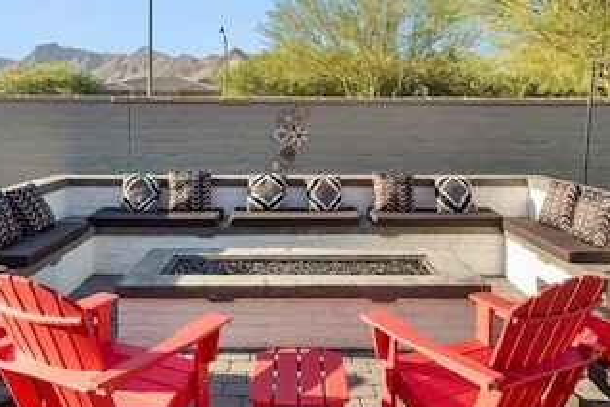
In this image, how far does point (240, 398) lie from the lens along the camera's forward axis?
3.61 metres

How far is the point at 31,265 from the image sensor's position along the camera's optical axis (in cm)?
465

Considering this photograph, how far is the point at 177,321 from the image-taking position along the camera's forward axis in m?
4.18

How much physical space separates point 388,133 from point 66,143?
13.5ft

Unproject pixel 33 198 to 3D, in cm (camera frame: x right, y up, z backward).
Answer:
(-254, 6, -562)

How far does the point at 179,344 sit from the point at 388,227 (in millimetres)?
3798

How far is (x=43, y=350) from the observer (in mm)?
2431

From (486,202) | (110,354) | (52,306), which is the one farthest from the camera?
(486,202)

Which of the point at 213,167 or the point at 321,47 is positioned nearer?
the point at 213,167

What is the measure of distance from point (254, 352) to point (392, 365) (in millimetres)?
1682

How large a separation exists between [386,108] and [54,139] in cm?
425

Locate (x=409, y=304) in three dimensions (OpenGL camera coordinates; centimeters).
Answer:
(71, -67, -420)

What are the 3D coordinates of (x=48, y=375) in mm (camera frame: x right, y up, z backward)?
(-976, -643, -2364)

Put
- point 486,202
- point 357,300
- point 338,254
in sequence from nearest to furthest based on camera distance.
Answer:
point 357,300
point 338,254
point 486,202

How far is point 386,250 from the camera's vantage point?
5979 millimetres

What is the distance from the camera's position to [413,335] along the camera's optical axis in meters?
2.75

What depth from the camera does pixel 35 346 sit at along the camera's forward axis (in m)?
2.45

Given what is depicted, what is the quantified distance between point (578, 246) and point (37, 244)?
4.47 m

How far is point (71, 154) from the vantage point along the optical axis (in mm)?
7586

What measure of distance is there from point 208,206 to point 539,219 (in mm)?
3471

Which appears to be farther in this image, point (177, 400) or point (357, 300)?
point (357, 300)

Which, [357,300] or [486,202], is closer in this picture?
[357,300]

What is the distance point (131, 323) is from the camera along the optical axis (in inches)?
164
